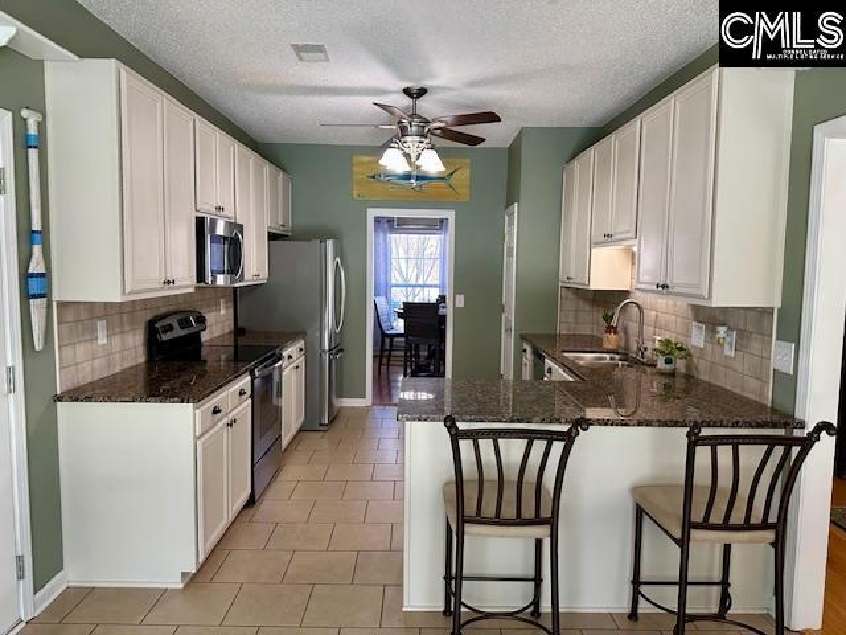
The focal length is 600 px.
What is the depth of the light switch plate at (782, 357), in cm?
247.5
